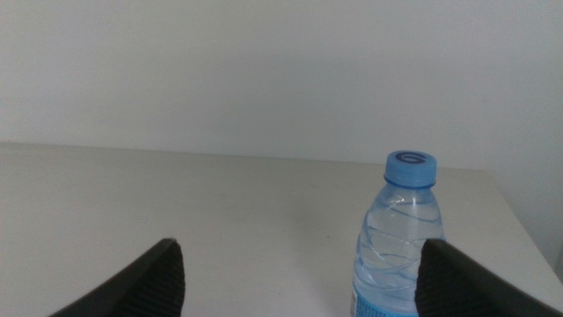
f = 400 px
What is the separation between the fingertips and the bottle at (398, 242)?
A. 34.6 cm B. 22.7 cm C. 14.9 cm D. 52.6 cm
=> C
